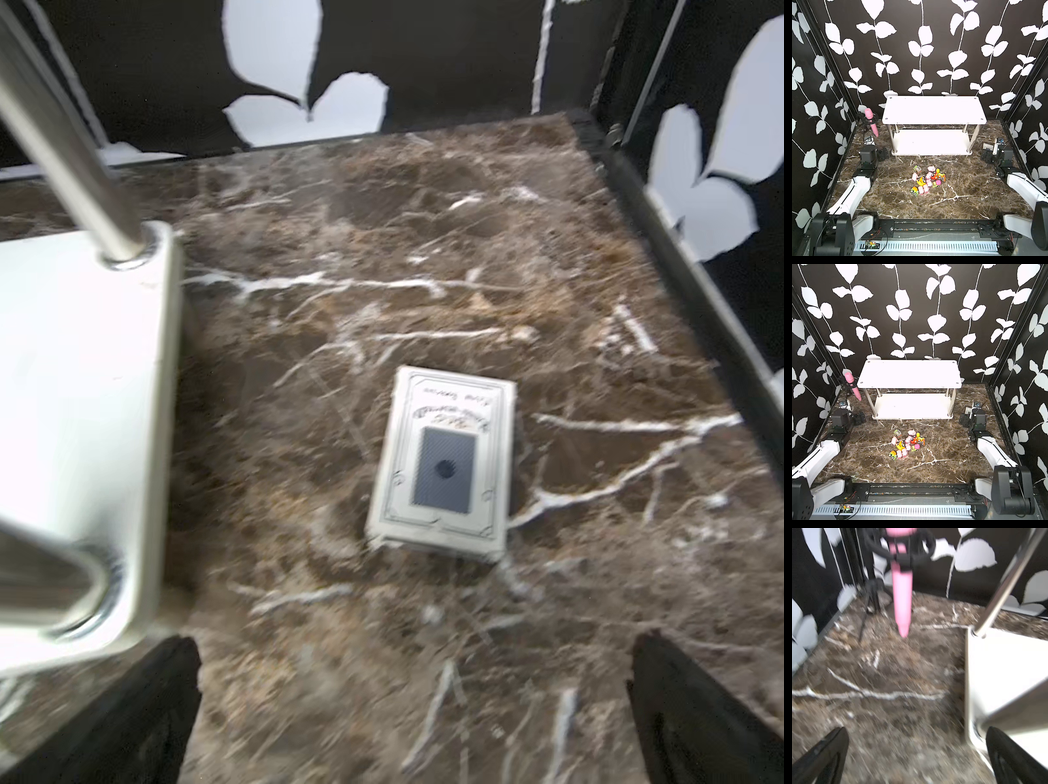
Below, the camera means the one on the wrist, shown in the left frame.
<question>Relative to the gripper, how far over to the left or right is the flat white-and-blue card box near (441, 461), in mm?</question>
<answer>Right: 16 mm</answer>
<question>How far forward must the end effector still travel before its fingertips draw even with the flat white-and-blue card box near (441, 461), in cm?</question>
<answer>12.5 cm</answer>
